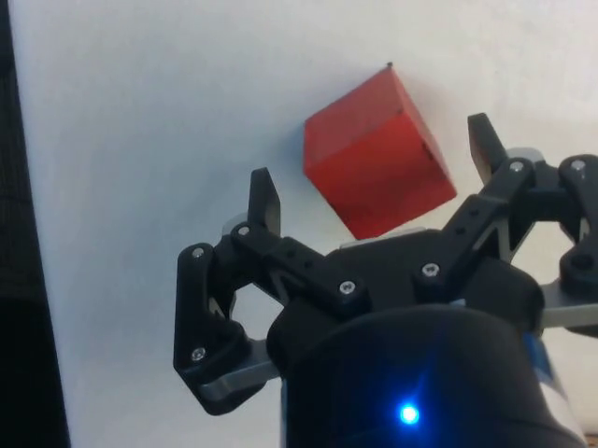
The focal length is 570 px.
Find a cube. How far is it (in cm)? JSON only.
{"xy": [378, 154], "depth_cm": 22.9}
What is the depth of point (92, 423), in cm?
42.0
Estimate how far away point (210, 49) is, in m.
0.259
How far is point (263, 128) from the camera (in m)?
0.280
